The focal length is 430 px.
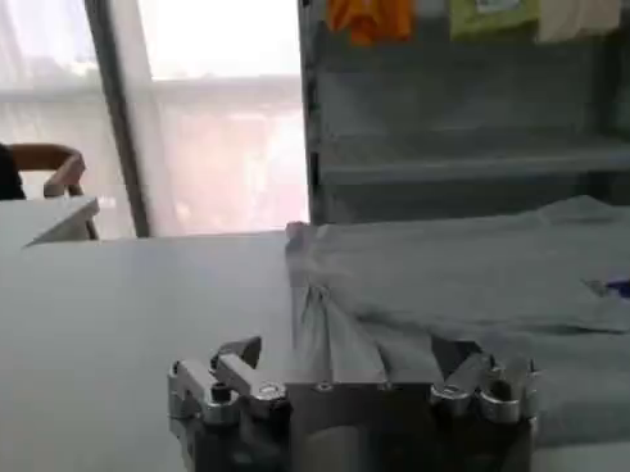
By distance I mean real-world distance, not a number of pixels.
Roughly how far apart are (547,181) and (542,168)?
0.443m

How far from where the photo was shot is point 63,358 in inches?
11.70

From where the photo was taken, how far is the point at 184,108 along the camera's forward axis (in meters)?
1.565

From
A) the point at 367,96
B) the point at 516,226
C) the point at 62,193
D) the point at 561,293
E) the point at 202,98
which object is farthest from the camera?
the point at 202,98

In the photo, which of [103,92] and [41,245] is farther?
[103,92]

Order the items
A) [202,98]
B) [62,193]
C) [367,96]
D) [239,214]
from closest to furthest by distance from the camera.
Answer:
[62,193] < [367,96] < [202,98] < [239,214]

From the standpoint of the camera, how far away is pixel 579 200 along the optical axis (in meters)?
0.497

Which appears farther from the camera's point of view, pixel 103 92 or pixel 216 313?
pixel 103 92

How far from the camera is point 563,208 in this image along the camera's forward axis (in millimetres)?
496

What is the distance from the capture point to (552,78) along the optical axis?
132.5 centimetres

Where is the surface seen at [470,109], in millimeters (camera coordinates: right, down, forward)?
(501, -408, 1359)

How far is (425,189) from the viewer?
142.1 cm

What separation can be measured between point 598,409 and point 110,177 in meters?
1.784

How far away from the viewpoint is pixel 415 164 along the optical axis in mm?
1048

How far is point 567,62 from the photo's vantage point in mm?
1308

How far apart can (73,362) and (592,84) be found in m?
1.586

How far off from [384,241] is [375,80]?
1.001 m

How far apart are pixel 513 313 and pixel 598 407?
9.7 centimetres

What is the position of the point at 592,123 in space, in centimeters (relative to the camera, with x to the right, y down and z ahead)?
(90.3, -36.6, 135.7)

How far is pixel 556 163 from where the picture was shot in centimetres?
102.6

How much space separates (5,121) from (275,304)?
5.852 ft

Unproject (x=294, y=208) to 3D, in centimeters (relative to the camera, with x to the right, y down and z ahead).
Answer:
(-8.1, -10.9, 168.4)

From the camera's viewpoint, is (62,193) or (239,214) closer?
(62,193)
